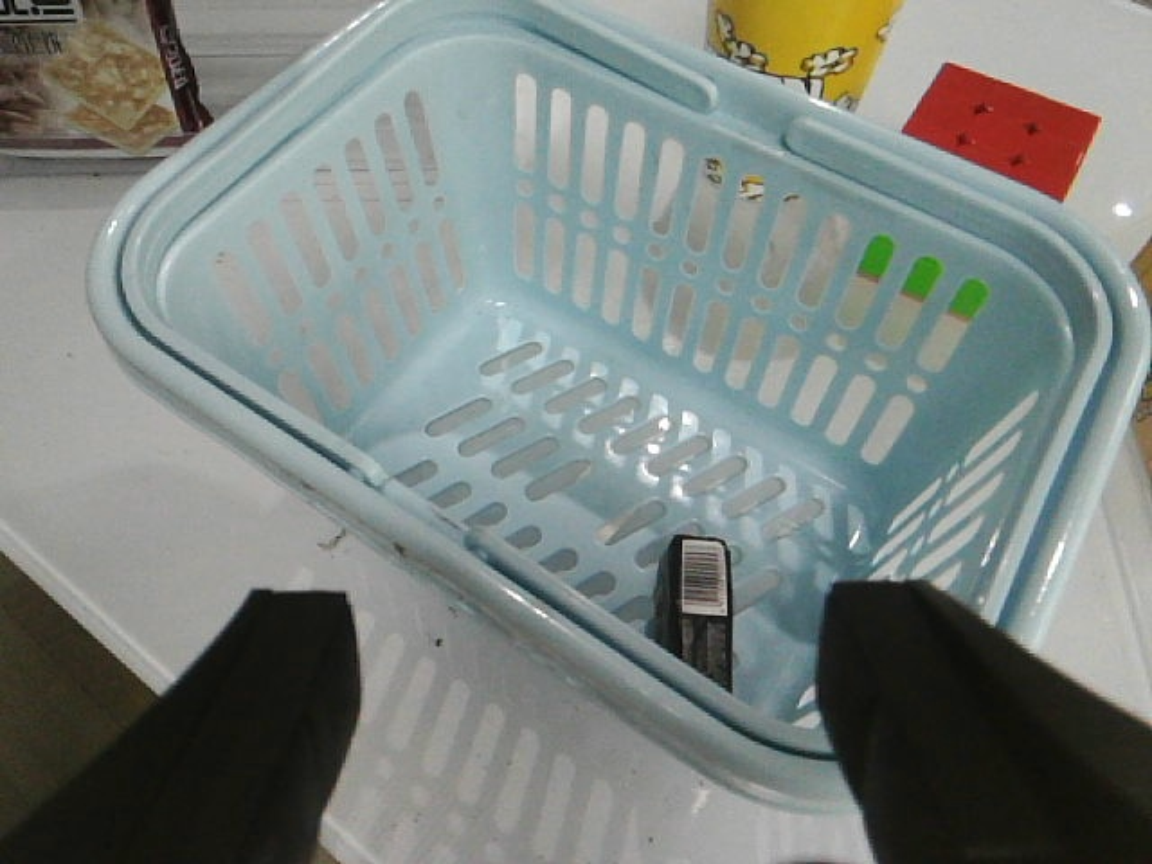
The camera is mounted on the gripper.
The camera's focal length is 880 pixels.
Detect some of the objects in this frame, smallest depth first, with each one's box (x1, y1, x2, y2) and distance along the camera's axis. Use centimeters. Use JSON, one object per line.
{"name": "small black object", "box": [0, 590, 360, 864], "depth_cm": 7.9}
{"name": "small black object", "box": [817, 581, 1152, 864], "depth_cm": 8.2}
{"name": "small black object", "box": [653, 535, 733, 691], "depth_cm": 36.3}
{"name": "red card", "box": [904, 63, 1102, 200], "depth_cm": 46.5}
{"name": "light blue plastic basket", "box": [90, 0, 1148, 806], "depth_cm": 50.1}

